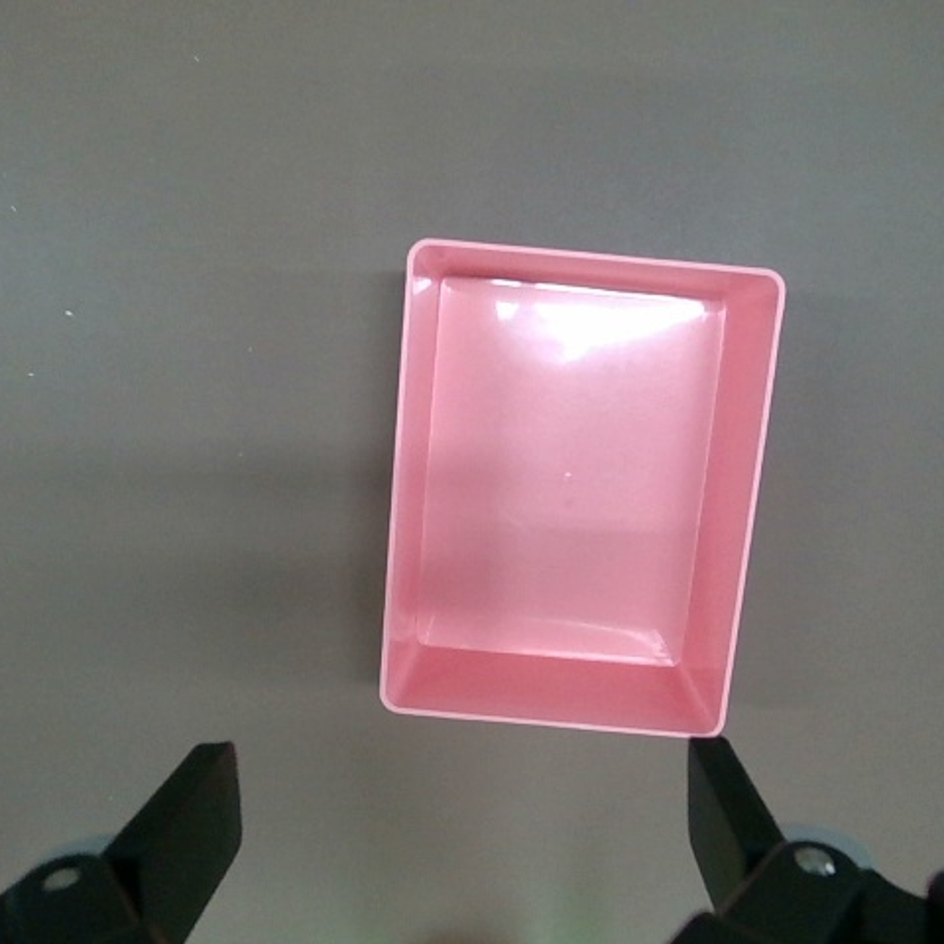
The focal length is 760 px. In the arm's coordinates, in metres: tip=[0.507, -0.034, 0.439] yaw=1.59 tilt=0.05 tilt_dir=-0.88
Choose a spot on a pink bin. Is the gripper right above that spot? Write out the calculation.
Pink bin: pixel (746, 512)
Where the gripper would land: (516, 469)
Offset right in the image ≈ 0.158 m
Offset up in the image ≈ -0.019 m
Image right, in the arm's axes = (cos(yaw), sin(yaw)) = (cos(1.59), sin(1.59)) = (-0.019, 1.000)
Image up, in the arm's axes = (-sin(yaw), cos(yaw)) = (-1.000, -0.019)
Move = offset right × image right + offset up × image up = 0.158 × (-0.019, 1.000) + (-0.019) × (-1.000, -0.019) = (0.016, 0.158) m
New position = tip + move = (0.507, -0.034) + (0.016, 0.158) = (0.523, 0.124) m
Distance to move = √(0.016² + 0.158²) = 0.159 m
Lined up (within 0.02 m)? 0.159 ≥ 0.02, so no
